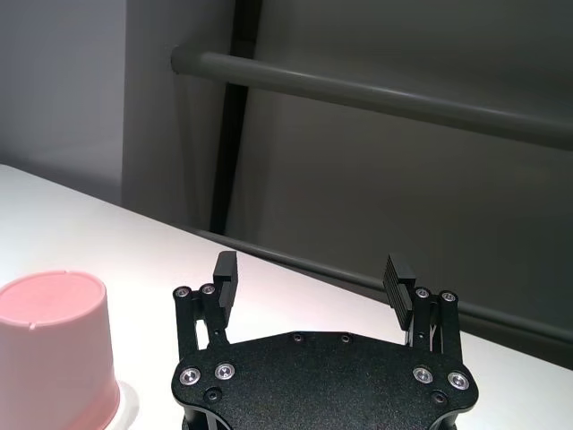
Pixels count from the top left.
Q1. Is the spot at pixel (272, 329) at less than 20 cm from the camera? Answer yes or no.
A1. No

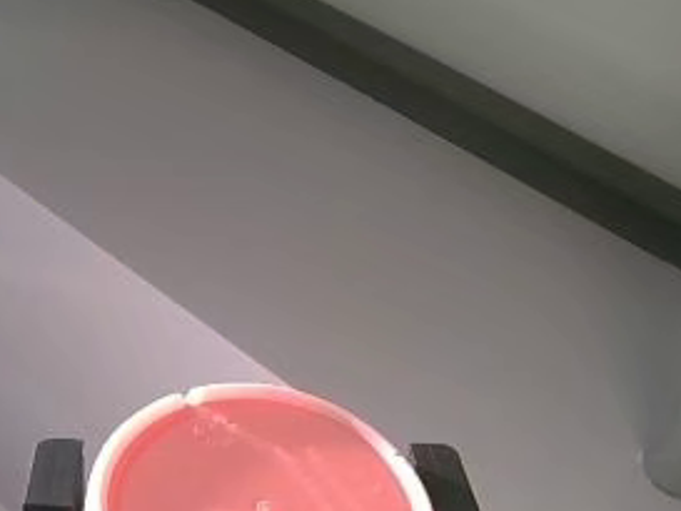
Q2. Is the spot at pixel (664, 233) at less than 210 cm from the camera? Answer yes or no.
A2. Yes

